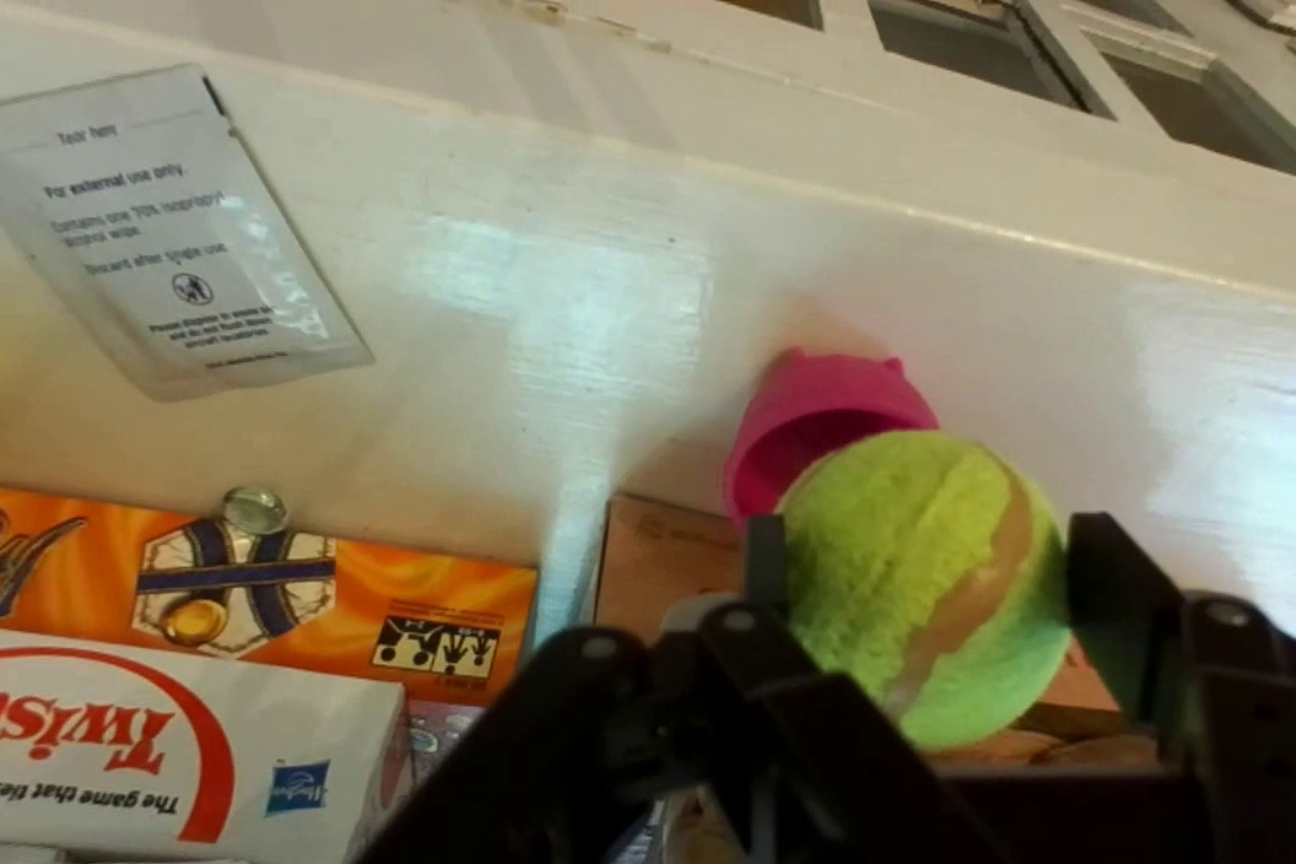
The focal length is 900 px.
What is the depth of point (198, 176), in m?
0.200
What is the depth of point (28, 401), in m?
0.243
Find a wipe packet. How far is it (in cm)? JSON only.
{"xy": [174, 244], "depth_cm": 21.0}
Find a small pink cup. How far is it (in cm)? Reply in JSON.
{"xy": [838, 389], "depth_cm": 21.3}
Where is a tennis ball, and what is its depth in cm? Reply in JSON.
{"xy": [916, 601], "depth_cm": 15.3}
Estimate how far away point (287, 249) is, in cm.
21.3
